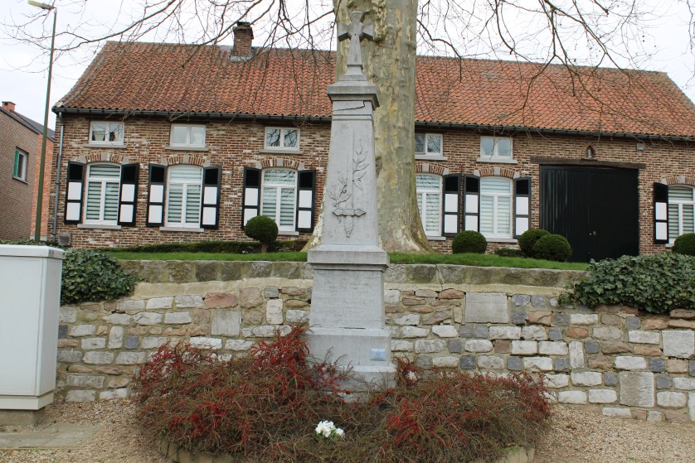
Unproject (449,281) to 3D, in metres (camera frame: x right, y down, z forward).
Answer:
(1.19, 0.58, 7.17)

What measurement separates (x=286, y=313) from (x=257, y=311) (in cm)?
33

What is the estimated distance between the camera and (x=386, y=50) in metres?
9.09

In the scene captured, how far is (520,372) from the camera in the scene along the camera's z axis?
6.84 metres

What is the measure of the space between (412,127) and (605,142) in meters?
12.4

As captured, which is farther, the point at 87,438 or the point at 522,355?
the point at 522,355

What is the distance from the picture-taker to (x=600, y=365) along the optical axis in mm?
6854

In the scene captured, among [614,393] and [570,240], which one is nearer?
[614,393]

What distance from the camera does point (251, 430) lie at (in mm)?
4488

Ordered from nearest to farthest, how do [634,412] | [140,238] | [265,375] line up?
[265,375], [634,412], [140,238]

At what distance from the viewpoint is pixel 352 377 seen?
530 centimetres

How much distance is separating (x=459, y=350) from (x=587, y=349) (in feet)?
4.72

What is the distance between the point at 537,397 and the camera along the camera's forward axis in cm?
541

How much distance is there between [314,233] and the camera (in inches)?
355

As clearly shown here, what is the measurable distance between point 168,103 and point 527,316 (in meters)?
14.7

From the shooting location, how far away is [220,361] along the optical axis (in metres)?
5.97

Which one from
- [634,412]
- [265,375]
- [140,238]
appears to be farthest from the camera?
[140,238]

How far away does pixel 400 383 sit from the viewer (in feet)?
18.0

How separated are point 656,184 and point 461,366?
609 inches

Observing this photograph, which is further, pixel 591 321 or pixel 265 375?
pixel 591 321

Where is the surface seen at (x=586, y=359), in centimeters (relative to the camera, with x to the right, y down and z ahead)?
(270, 145, 689)

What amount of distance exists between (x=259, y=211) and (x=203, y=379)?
13896 millimetres

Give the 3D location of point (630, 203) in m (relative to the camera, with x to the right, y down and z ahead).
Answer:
(9.05, -0.90, 19.48)
